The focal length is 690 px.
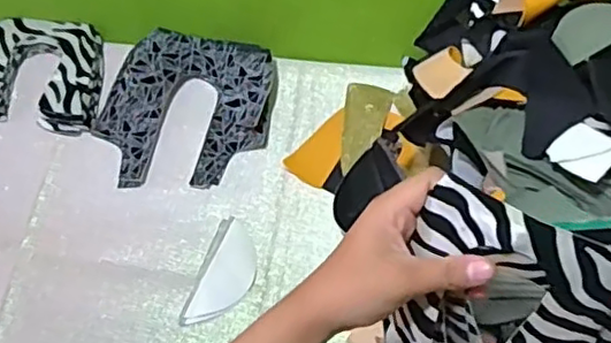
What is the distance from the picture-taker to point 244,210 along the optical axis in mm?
736

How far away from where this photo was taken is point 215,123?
2.544 ft

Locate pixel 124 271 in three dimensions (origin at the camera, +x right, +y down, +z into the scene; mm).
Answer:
(-186, 104, 711)

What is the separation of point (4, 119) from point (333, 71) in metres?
0.38

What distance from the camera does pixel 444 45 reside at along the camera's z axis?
717 millimetres

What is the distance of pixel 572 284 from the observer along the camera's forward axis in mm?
385

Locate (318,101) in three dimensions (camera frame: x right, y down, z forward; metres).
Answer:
(0.015, -0.076, 0.796)

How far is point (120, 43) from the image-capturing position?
2.869 feet

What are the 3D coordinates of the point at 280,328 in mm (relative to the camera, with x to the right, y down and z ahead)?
(-15, 94, 406)

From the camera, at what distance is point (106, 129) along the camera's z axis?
0.79m

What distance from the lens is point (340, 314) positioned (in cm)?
40.4

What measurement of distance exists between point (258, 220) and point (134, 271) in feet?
0.45

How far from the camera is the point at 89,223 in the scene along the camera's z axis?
29.20 inches

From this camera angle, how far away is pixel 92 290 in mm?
701

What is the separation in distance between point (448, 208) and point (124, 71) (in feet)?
1.68
